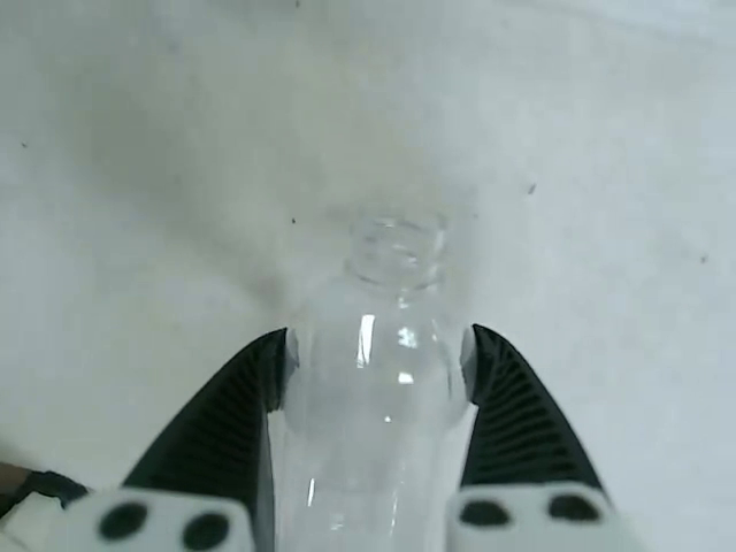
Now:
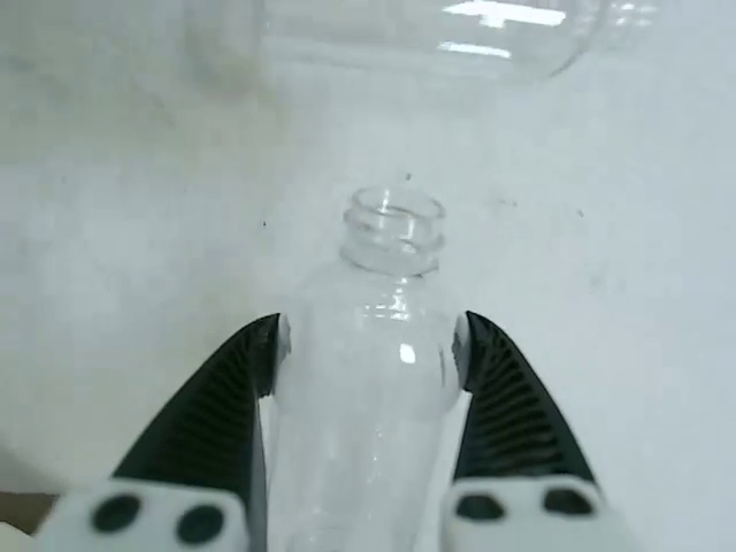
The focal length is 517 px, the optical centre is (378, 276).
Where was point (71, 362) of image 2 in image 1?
[39, 310]
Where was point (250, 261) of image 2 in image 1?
[273, 233]
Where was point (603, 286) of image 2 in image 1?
out of view
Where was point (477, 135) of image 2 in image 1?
[678, 104]
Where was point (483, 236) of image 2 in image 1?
[633, 267]
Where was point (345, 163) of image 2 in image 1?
[439, 114]
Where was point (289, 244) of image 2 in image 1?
[332, 220]
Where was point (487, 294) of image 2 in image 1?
[611, 349]
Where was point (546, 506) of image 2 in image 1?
on the gripper
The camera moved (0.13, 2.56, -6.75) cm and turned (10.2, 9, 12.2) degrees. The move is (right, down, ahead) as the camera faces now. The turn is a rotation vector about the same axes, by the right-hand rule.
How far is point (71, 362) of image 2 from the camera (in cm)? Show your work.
Match in image 1: (39, 310)
Lens distortion: small
Corrected for the turn = (39, 310) rotated by (-10.2, -9, -12.2) degrees = (-82, 510)
Shift in x = -82 − 71 = -153 px
Pixels from centre = -82 − 378 = -460 px
Depth = (focal length × move right − pixels from centre × move ahead) / shift = (517 × 0.13 − (-460) × (-6.75)) / (-153) = (67.21 − 3105) / (-153) = -3037.79 / (-153) = 19.9 cm
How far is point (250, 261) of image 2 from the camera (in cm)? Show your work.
Match in image 1: (273, 233)
Lens distortion: small
Corrected for the turn = (273, 233) rotated by (-10.2, -9, -12.2) degrees = (187, 358)
Shift in y = 358 − 261 = 97 px
Pixels from centre = 358 − 276 = 82 px
Depth = (focal length × move down − pixels from centre × move ahead) / shift = (517 × 2.56 − 82 × (-6.75)) / 97 = (1323.52 − (-553.5)) / 97 = 1877.02 / 97 = 19.4 cm
